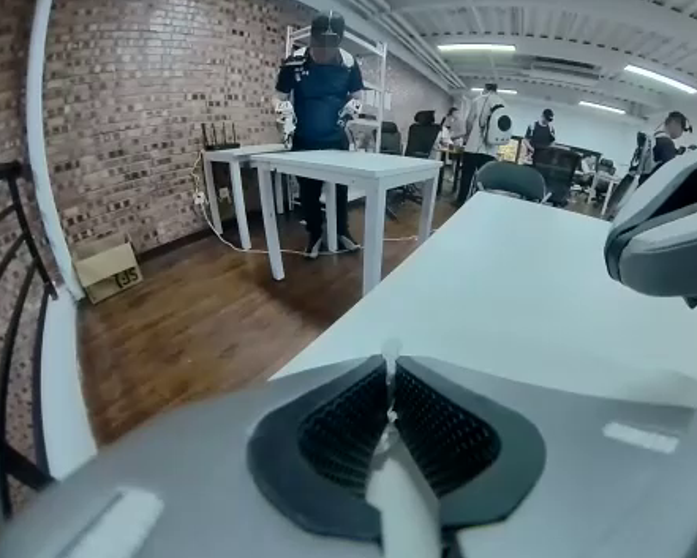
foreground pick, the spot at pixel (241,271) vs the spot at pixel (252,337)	the spot at pixel (252,337)
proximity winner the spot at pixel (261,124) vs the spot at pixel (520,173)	the spot at pixel (520,173)
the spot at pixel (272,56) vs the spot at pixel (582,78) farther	the spot at pixel (582,78)
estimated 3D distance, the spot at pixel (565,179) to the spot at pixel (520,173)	1.49 metres
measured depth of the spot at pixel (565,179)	1.73 metres
